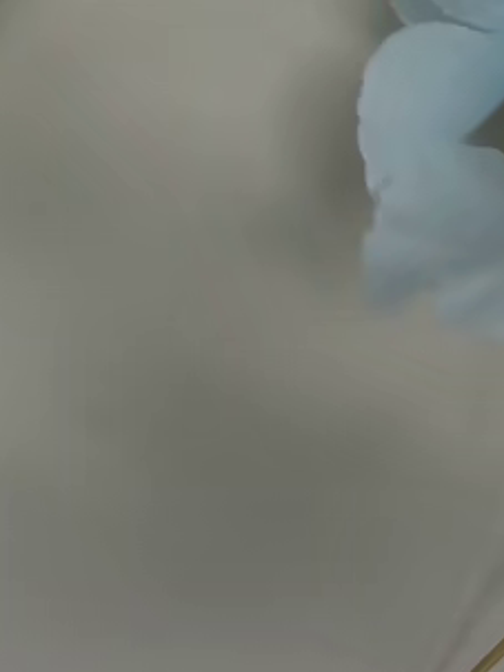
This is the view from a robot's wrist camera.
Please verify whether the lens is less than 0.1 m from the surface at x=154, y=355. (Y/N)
N
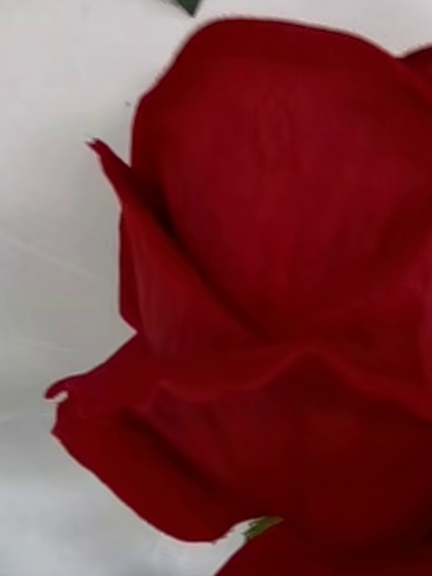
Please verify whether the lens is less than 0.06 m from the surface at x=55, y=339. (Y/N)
N
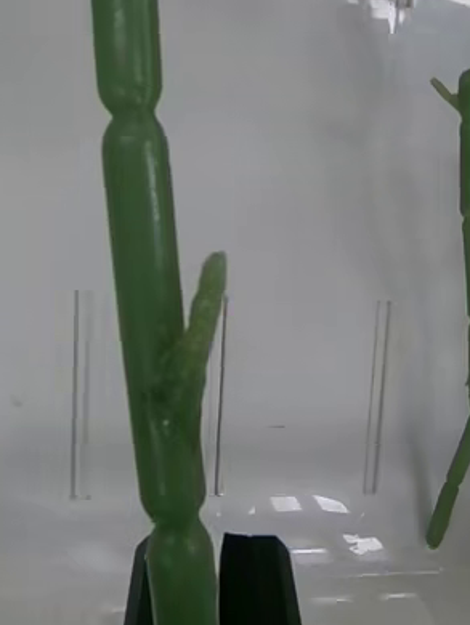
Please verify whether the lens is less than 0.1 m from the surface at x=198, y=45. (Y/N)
N
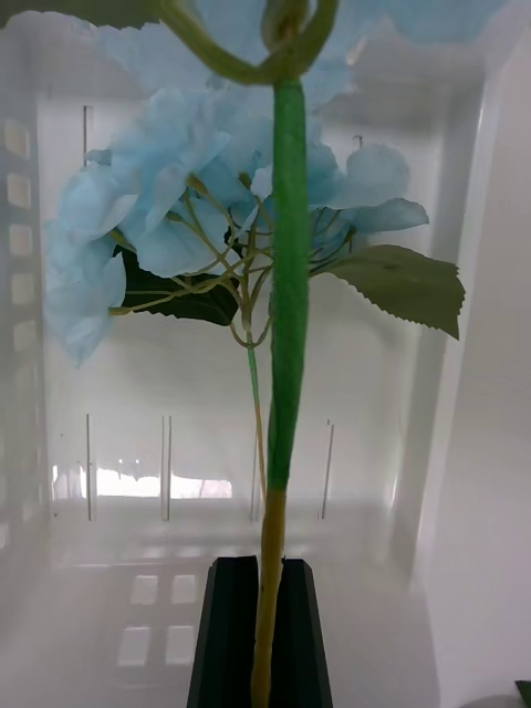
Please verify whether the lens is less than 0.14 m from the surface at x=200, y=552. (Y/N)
N
